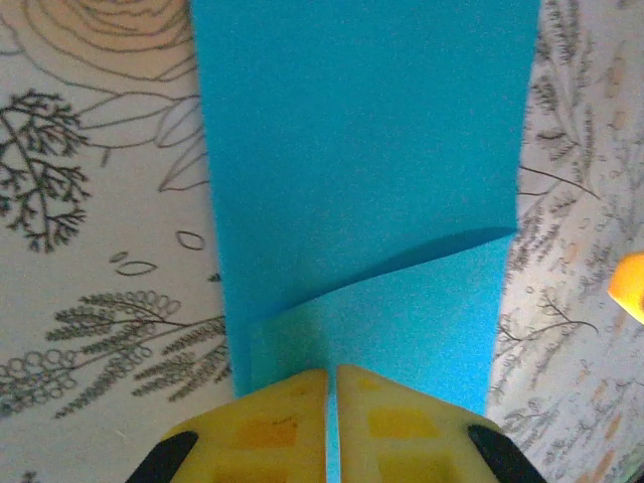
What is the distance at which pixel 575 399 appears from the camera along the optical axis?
21.1 centimetres

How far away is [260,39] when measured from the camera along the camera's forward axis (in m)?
0.07

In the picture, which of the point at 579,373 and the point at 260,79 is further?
the point at 579,373

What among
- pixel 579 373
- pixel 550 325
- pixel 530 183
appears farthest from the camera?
pixel 579 373

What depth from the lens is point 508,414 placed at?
0.554ft

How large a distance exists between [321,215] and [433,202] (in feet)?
0.11

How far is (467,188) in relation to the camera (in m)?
0.11

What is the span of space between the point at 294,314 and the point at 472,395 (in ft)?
0.30

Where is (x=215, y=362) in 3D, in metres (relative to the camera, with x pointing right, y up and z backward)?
(-0.023, -0.025, -0.082)

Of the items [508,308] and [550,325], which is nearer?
[508,308]

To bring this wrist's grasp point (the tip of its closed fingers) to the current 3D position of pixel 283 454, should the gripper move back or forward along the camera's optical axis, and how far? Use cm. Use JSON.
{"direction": "back", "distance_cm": 3.5}

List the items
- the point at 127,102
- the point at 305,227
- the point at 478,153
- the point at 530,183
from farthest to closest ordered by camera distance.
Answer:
1. the point at 530,183
2. the point at 478,153
3. the point at 305,227
4. the point at 127,102

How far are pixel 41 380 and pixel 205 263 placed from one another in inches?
1.28

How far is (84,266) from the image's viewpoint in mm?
63

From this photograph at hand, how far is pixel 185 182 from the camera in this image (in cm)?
6.9

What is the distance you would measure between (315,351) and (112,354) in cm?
4.4

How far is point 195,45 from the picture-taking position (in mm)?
63

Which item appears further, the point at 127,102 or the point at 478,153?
the point at 478,153

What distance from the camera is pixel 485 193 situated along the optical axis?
0.12 metres

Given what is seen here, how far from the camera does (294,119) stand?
0.08m

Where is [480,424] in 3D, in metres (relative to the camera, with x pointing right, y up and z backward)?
(0.026, -0.030, -0.064)

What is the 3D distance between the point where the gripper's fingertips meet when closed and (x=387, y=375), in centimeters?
2.4

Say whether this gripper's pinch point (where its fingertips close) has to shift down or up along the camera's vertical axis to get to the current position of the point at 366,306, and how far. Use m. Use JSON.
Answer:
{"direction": "up", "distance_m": 0.018}

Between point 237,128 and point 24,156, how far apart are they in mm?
32

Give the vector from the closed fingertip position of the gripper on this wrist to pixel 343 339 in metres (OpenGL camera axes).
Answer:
(0.003, 0.010, -0.004)

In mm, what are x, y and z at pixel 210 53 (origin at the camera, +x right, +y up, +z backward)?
(-19, 31, -65)

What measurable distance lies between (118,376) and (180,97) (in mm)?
51
